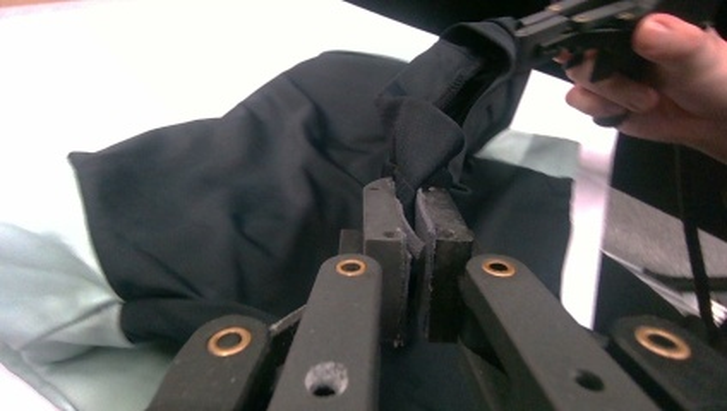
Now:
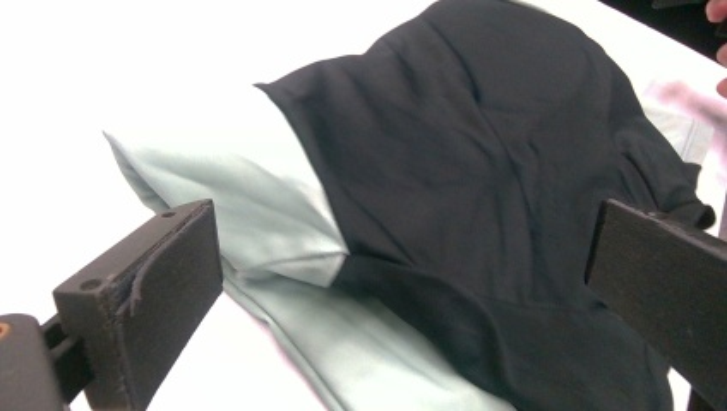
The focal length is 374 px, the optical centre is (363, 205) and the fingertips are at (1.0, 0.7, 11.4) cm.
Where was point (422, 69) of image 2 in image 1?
[273, 120]
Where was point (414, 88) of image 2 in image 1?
[259, 138]
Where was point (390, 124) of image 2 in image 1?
[216, 173]
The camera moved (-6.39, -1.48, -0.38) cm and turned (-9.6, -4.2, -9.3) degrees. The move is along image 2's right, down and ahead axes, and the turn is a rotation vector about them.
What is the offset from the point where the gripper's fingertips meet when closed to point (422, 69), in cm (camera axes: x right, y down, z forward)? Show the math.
Match in image 1: (273, 120)
Lens distortion: small
Without the rotation = (273, 120) rotated by (9.6, 4.2, 9.3) degrees = (318, 41)
Parallax in x = 318 - 422 = -104 px
Pixels from centre = 318 - 363 = -45 px
Depth = (focal length · move right - pixels from centre · move ahead) / parallax = (374 · (-6.39) - (-45) · (-0.38)) / (-104) = (-2389.86 - 17.1) / (-104) = -2406.96 / (-104) = 23.1 cm
Right of the camera = (x - centre x) · depth / focal length = (422 - 363) · 23.1 / 374 = 3.6 cm
Down from the camera = (y - centre y) · depth / focal length = (69 - 205) · 23.1 / 374 = -8.4 cm
Offset = (right, down, depth) - fingertips = (3.6, -8.4, 23.1) - (1.0, 0.7, 11.4) = (2.6, -9.1, 11.7) cm
Between the fingers? no
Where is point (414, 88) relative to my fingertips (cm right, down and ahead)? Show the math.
Match in image 1: (259, 138)
Lens distortion: small
Without the rotation = (259, 138) rotated by (9.6, 4.2, 9.3) degrees = (301, 58)
Parallax in x = 301 - 414 = -113 px
Pixels from centre = 301 - 363 = -62 px
Depth = (focal length · move right - pixels from centre · move ahead) / parallax = (374 · (-6.39) - (-62) · (-0.38)) / (-113) = (-2389.86 - 23.56) / (-113) = -2413.42 / (-113) = 21.4 cm
Right of the camera = (x - centre x) · depth / focal length = (414 - 363) · 21.4 / 374 = 2.9 cm
Down from the camera = (y - centre y) · depth / focal length = (88 - 205) · 21.4 / 374 = -6.7 cm
Offset = (right, down, depth) - fingertips = (2.9, -6.7, 21.4) - (1.0, 0.7, 11.4) = (1.9, -7.4, 10.0) cm
Between the fingers? no
